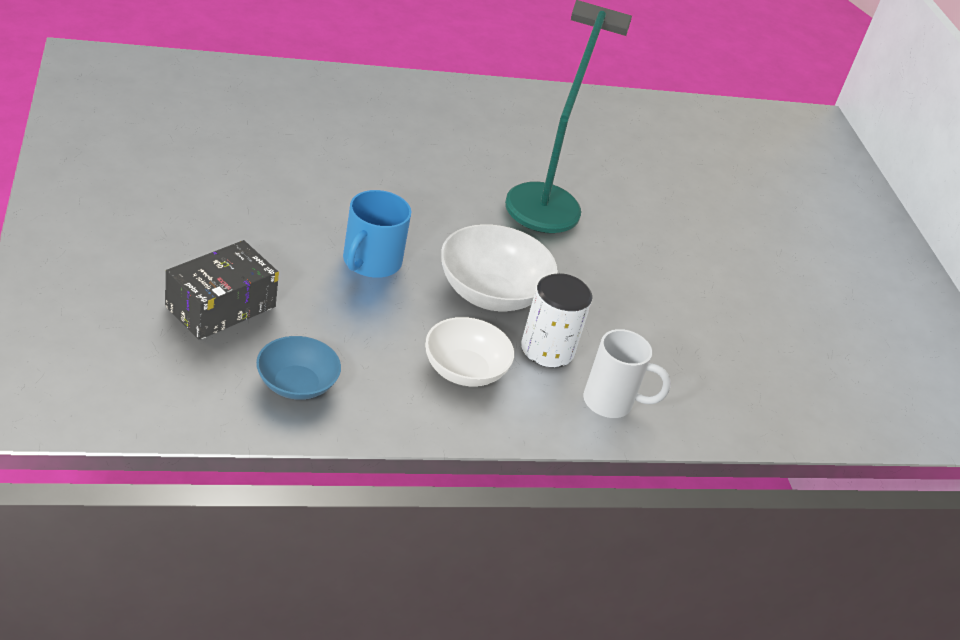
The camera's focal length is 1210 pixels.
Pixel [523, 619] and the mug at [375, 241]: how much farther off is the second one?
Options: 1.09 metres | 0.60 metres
0.60 metres
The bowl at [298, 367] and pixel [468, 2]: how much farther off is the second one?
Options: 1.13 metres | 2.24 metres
2.24 metres
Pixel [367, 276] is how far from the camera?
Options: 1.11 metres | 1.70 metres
1.70 metres
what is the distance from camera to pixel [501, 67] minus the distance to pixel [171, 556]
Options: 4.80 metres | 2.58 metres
2.58 metres
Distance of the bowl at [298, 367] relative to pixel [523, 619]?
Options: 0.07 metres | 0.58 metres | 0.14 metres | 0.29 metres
0.58 metres
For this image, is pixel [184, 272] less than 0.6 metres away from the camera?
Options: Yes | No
No
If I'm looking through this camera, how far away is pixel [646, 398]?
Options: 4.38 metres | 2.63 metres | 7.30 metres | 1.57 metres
1.57 metres
